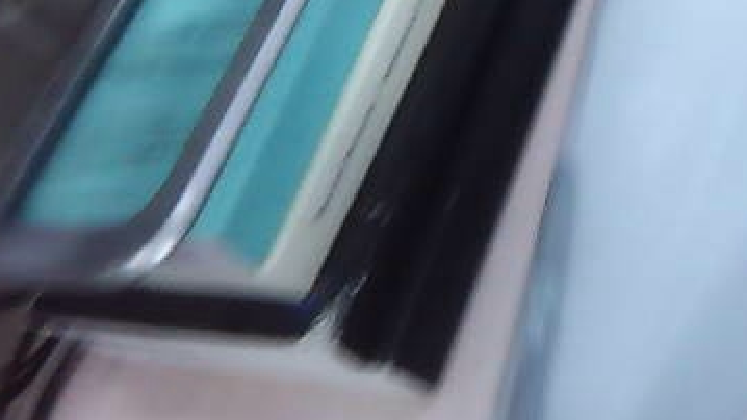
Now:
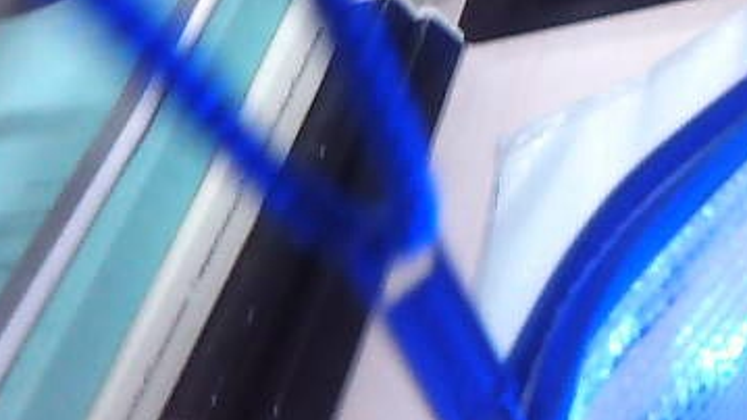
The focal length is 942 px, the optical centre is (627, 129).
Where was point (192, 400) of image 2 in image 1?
[383, 183]
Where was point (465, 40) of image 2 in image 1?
out of view
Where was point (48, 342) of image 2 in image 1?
[264, 123]
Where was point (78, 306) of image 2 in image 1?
[287, 94]
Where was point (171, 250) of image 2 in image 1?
[362, 51]
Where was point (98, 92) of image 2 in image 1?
out of view
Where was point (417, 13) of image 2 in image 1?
out of view
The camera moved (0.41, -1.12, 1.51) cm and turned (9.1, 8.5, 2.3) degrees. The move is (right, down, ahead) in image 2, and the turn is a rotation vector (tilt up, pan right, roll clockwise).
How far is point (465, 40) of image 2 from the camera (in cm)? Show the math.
Match in image 1: out of view, so can't triangulate
Depth ≈ 50.0 cm
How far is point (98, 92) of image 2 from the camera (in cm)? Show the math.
Match in image 1: out of view, so can't triangulate
Depth ≈ 40.8 cm
